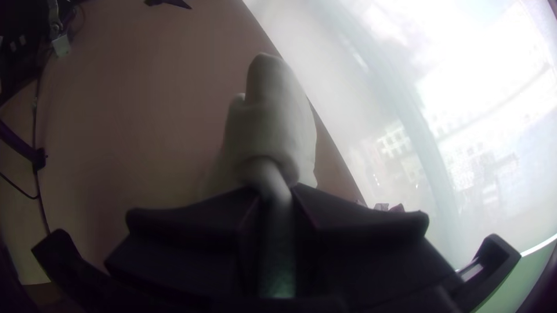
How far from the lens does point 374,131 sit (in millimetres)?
593

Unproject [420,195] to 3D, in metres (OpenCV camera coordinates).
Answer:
(0.459, 0.203, 0.503)

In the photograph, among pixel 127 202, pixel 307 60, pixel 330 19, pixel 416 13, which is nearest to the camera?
pixel 127 202

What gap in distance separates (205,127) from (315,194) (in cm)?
37.4

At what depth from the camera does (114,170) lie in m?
0.277

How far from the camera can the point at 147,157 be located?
1.055ft

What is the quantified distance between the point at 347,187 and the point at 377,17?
0.502 metres

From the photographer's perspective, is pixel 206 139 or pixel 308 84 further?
pixel 308 84

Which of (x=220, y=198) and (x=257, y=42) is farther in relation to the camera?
(x=257, y=42)

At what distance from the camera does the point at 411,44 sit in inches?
16.45

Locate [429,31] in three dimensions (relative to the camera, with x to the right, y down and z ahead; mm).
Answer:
(392, -268, 359)

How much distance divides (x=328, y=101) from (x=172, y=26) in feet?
1.806

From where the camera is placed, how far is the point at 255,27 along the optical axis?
2.041ft

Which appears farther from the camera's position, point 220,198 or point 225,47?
point 225,47

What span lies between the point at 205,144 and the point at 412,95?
0.552 metres

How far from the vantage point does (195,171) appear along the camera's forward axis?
0.359 m

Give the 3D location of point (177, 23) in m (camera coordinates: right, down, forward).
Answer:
(-0.310, -0.333, 0.481)

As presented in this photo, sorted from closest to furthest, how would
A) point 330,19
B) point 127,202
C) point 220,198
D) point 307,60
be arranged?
point 220,198 → point 127,202 → point 330,19 → point 307,60

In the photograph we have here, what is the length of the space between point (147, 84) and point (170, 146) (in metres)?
0.167

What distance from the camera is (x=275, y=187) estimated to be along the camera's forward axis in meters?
0.083

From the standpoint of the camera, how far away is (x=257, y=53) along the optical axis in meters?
0.572

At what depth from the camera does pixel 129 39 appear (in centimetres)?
38.7

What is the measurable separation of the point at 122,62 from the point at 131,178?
29.4 cm
